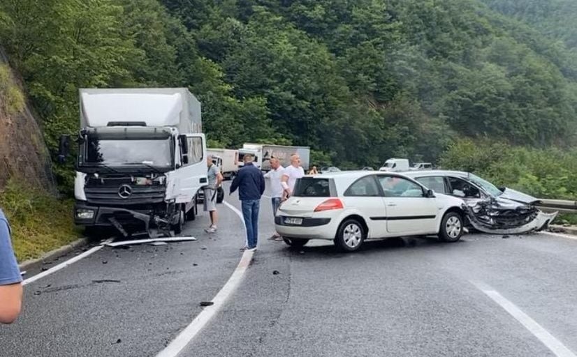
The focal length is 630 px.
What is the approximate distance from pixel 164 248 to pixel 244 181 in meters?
2.18

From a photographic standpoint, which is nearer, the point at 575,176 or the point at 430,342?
the point at 430,342

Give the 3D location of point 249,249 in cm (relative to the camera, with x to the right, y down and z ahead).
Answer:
(-77, 140, 1230)

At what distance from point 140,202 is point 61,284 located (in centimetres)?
498

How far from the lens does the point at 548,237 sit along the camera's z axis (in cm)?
1407

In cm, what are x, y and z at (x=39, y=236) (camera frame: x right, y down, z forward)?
(-519, 120, 1312)

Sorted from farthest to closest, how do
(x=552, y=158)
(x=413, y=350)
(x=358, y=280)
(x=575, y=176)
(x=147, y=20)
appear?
(x=147, y=20), (x=552, y=158), (x=575, y=176), (x=358, y=280), (x=413, y=350)

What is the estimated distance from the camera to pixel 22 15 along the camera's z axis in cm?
1802

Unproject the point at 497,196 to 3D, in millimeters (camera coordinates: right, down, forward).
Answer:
(4953, 422, 14891)

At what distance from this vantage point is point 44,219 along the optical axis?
47.5 feet

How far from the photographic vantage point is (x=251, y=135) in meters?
70.3

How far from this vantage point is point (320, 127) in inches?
3022

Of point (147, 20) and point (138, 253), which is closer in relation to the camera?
point (138, 253)

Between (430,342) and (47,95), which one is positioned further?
(47,95)

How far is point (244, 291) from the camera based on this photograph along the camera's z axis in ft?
27.0

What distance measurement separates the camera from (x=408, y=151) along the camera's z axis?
78.5m

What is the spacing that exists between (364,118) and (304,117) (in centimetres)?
739

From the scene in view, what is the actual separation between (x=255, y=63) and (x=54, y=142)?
60.9 meters

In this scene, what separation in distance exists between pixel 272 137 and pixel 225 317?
6495cm

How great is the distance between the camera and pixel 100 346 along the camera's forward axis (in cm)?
585

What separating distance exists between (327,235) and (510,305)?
4.69 metres

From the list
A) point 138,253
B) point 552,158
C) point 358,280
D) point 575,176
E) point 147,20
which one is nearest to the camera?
point 358,280

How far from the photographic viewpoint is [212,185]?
53.5 feet
